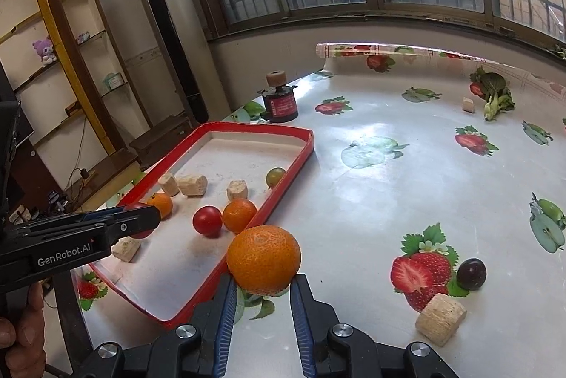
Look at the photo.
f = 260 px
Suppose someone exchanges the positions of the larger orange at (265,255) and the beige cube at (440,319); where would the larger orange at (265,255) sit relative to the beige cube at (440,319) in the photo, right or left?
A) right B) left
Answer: A) right
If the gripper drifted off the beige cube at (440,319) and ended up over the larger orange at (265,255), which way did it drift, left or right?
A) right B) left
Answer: B) left
